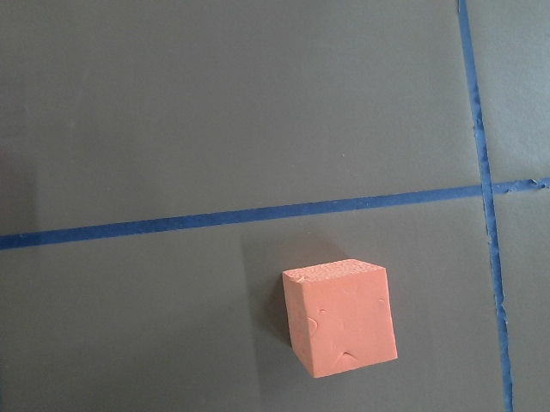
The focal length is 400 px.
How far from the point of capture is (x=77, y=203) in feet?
0.94

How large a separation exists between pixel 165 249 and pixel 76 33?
0.17 metres

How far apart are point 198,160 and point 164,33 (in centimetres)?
10.0

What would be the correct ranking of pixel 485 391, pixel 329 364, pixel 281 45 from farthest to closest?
pixel 485 391, pixel 281 45, pixel 329 364

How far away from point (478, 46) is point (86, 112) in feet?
1.08

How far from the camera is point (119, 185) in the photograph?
0.29 meters

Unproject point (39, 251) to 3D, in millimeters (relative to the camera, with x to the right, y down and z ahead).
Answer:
(-166, 31, 280)

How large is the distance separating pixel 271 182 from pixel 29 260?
0.596 ft

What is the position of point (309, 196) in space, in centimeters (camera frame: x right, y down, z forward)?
(2.8, -0.9, 31.7)

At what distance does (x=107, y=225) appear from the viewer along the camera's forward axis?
0.948 feet

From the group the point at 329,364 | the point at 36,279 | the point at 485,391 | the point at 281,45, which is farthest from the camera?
the point at 485,391

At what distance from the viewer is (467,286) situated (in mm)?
340

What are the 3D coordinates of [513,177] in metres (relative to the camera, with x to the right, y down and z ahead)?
(0.211, -0.027, 0.352)

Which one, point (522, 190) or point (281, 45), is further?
point (522, 190)

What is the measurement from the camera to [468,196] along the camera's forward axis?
13.50 inches

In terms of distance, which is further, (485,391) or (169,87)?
(485,391)

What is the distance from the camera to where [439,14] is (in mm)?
343

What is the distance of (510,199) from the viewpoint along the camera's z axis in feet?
1.15

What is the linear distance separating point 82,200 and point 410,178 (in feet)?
0.84

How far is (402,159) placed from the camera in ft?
1.09

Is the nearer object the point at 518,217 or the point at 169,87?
the point at 169,87

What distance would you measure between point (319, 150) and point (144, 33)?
0.16m

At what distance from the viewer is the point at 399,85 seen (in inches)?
13.15
